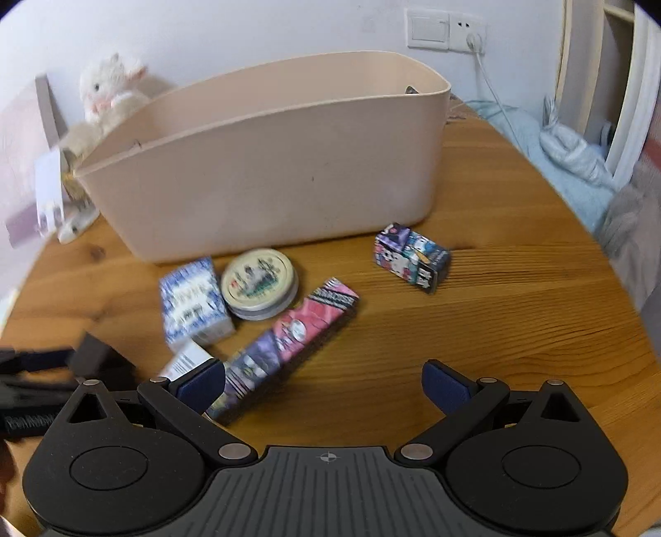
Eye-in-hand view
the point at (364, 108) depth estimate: 15 centimetres.
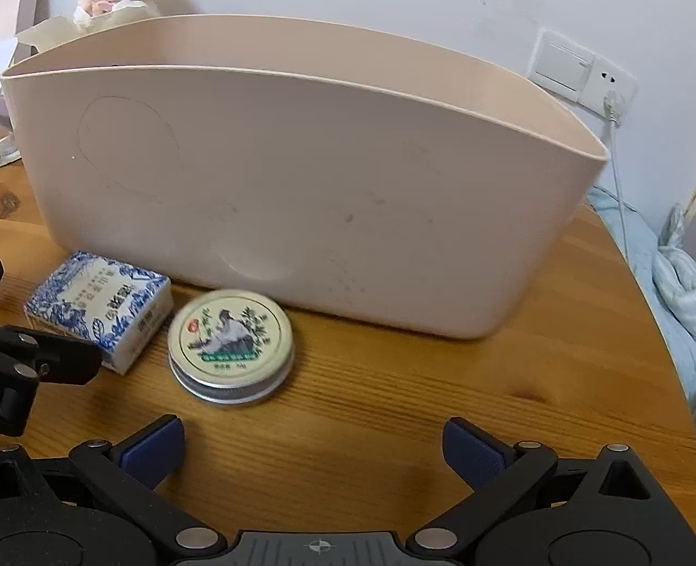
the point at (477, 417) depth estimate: 18 centimetres.
